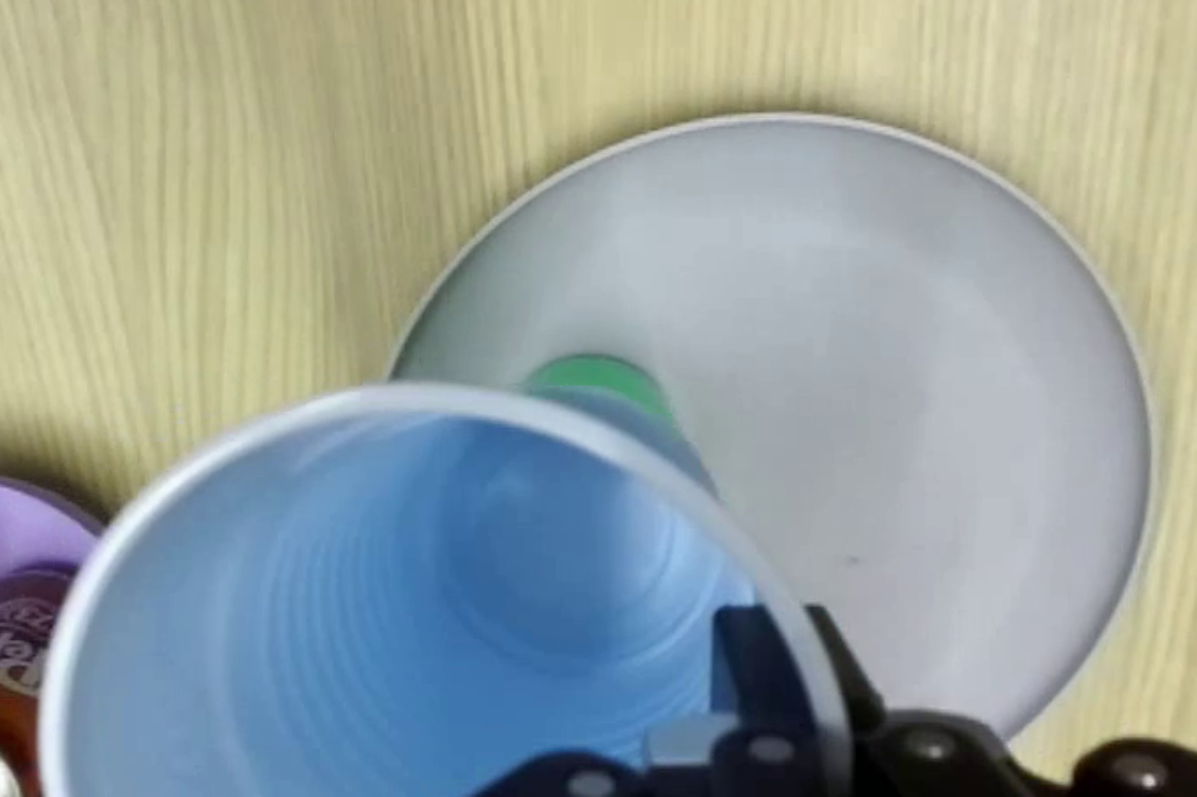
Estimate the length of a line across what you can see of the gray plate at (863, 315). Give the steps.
True size ≈ 23.7 cm
Edges: (547, 179), (1133, 562)
Size in pixels = √((1133 − 547)² + (562 − 179)²) = 700 px
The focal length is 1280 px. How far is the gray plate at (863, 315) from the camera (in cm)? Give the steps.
Distance from the camera = focal length × true size ÷ size in pixels = 1280 × 23.7 ÷ 700 = 43.3 cm
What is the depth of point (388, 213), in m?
0.415
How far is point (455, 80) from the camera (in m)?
0.396
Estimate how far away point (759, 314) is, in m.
0.418
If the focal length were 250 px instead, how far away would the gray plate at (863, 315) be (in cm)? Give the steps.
Distance from the camera = focal length × true size ÷ size in pixels = 250 × 23.7 ÷ 700 = 8.5 cm
